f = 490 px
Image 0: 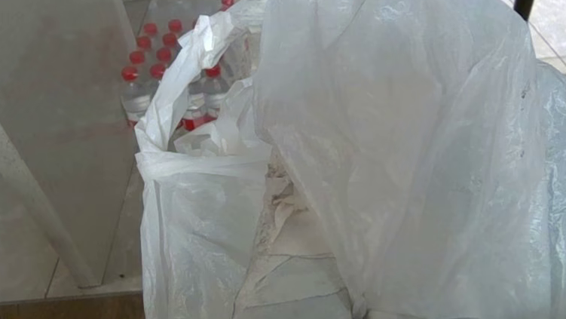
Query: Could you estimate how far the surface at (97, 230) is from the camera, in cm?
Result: 90.9 cm
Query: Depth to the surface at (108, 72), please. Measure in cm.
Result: 102.9 cm
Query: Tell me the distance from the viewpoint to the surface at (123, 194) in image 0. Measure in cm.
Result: 105.2 cm
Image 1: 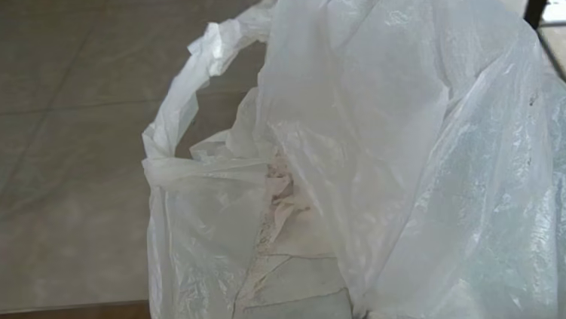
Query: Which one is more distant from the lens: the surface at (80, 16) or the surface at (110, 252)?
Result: The surface at (80, 16)
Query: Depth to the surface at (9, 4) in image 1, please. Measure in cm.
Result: 185.5 cm
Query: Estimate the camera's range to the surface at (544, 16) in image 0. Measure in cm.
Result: 146.8 cm
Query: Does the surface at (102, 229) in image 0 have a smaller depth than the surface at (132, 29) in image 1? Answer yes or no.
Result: Yes
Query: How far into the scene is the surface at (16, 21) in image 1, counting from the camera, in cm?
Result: 175.0 cm
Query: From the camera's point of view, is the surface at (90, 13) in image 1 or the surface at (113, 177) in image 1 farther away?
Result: The surface at (90, 13) in image 1
